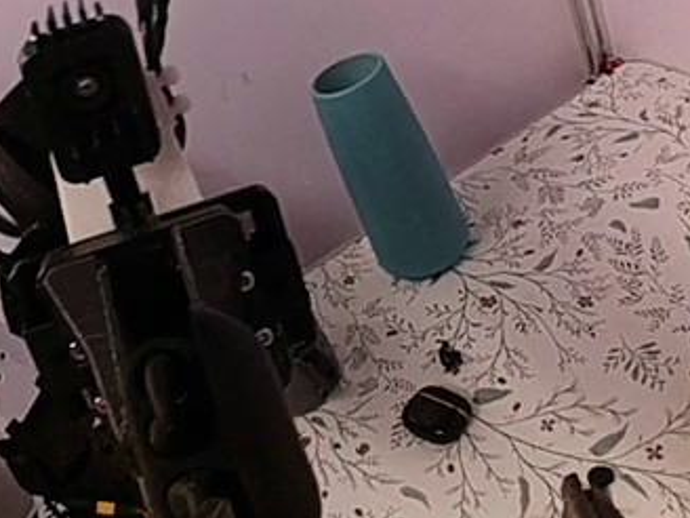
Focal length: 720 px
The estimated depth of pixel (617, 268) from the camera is 0.61 m.
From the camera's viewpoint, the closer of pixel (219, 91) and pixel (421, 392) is pixel (421, 392).
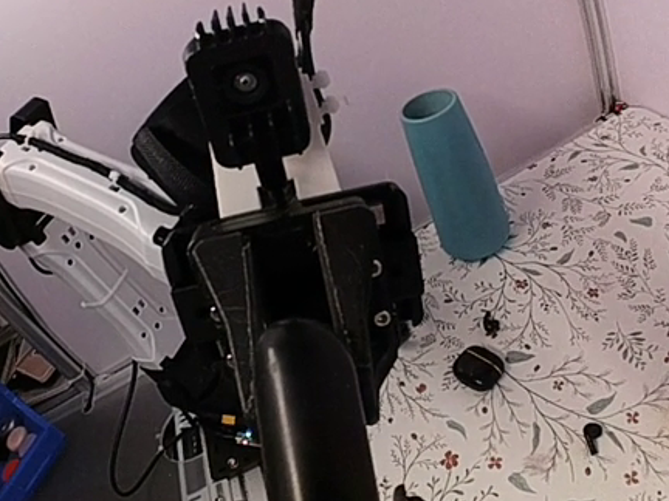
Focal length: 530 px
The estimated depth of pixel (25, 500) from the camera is 0.65 m.
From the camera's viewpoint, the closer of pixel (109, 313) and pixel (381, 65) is pixel (109, 313).
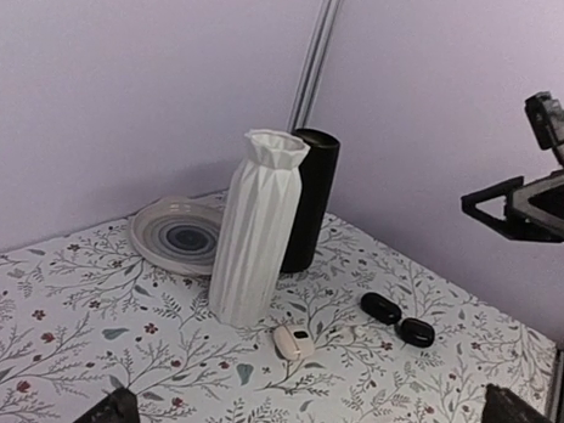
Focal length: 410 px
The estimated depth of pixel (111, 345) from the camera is 0.43 m.
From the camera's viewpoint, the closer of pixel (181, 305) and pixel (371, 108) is pixel (181, 305).
